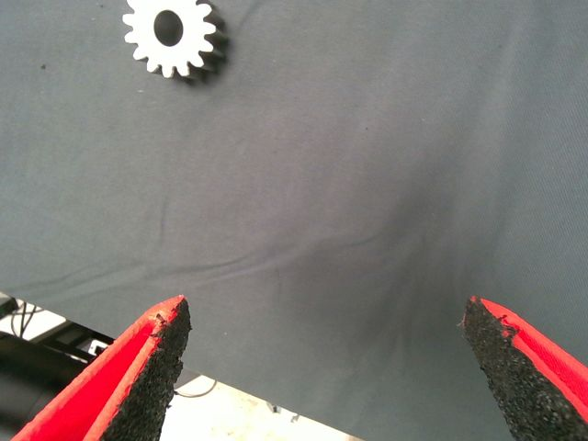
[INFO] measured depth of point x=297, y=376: 23 cm.
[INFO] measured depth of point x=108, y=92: 19 cm.
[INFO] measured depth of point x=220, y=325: 23 cm.
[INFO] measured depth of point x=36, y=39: 18 cm.
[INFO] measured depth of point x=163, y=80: 19 cm.
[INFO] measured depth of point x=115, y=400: 6 cm.
